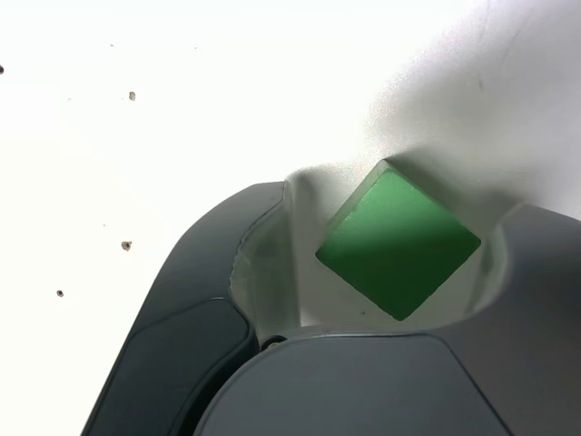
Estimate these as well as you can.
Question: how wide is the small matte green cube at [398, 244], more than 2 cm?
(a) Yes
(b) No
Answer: a

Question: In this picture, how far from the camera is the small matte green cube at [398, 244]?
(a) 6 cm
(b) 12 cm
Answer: b

